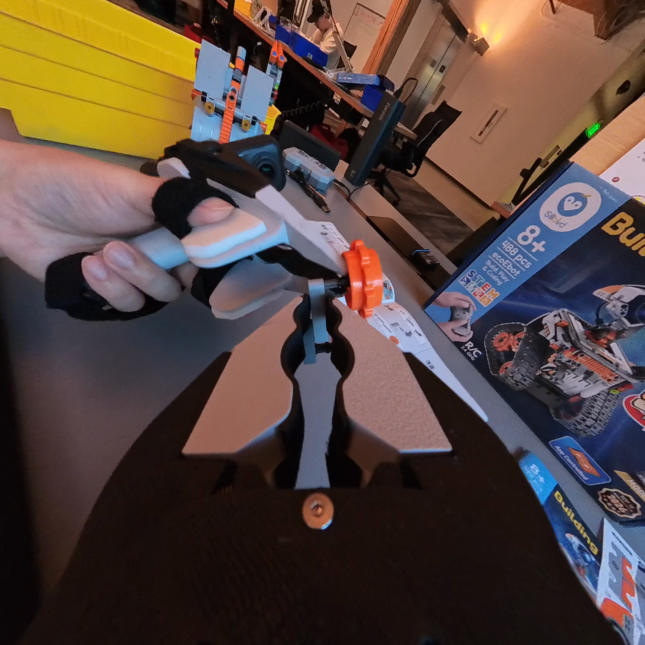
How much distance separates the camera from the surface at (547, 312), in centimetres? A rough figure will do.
30 centimetres.

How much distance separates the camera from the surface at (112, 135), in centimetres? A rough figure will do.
31 centimetres.

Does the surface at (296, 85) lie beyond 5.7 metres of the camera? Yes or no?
No.

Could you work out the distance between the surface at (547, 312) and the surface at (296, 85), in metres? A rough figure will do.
3.03 metres.

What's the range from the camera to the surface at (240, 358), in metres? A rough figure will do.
0.09 metres.

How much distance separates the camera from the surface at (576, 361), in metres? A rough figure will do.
0.29 metres.

